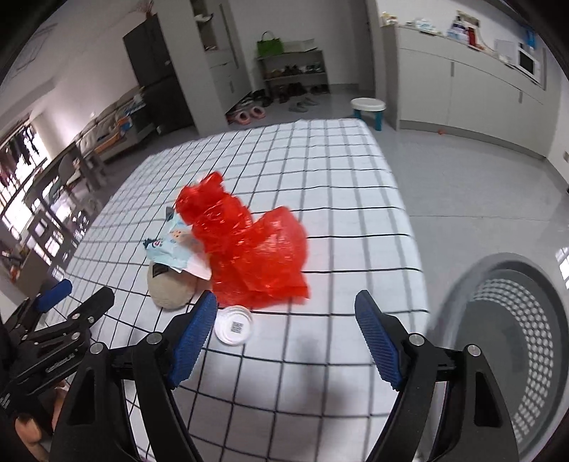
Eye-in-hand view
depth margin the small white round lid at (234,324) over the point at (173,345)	0.133 metres.
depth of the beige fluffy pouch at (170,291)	0.201 metres.
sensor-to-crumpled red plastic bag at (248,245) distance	0.181 metres.
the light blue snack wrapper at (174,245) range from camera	0.192 metres.
